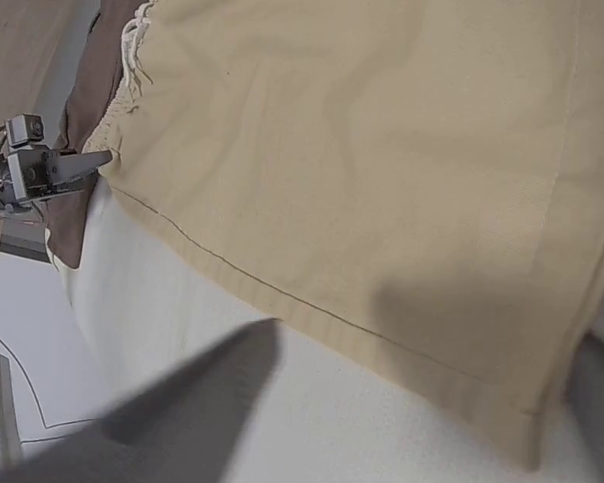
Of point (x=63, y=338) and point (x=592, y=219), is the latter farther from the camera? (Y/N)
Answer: N
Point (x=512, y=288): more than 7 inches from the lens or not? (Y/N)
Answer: N
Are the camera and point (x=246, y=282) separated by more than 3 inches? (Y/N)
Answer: Y
